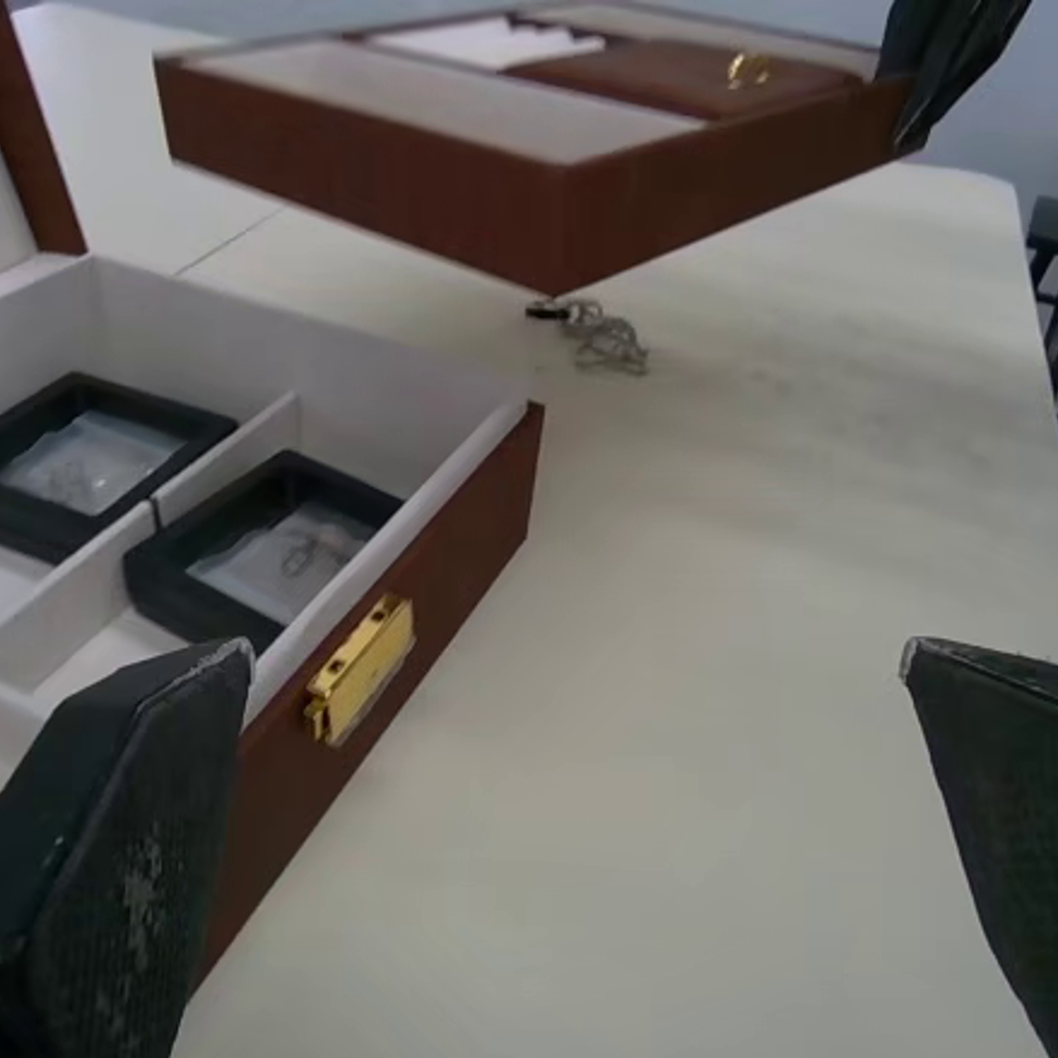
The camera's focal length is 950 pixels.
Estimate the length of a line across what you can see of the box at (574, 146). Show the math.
Real span ≈ 20.3 cm
Opposite edges: (247, 185), (903, 108)
Span in the image = √((903 − 247)² + (185 − 108)²) = 661 px
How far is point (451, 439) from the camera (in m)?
0.29
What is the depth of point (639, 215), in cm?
22.0
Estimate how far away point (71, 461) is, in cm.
29.8
